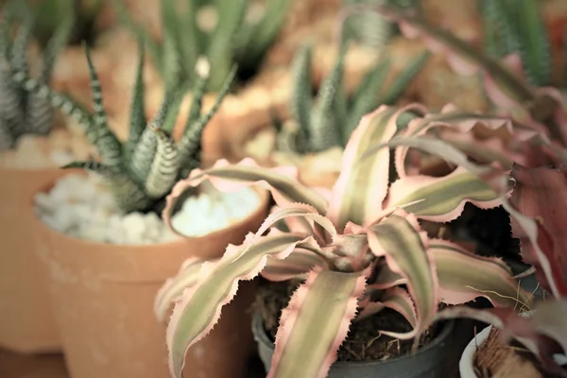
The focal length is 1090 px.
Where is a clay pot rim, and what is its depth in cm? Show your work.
Position in the image: (149, 246)
Edges: (40, 227), (265, 210)
Apparent size = sqrt((265 - 40)^2 + (227 - 210)^2) = 226 px
True size ≈ 8.7 cm
Depth = focal length * true size / apparent size = 1090 * 8.7 / 226 = 42.0 cm
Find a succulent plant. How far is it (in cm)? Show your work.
Position in the image: (145, 141)
Edges: (14, 77), (199, 152)
Apparent size = sqrt((199 - 14)^2 + (152 - 77)^2) = 200 px
True size ≈ 7.5 cm
Depth = focal length * true size / apparent size = 1090 * 7.5 / 200 = 40.9 cm
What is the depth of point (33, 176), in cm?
45.4
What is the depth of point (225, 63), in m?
0.504
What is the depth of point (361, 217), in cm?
37.2
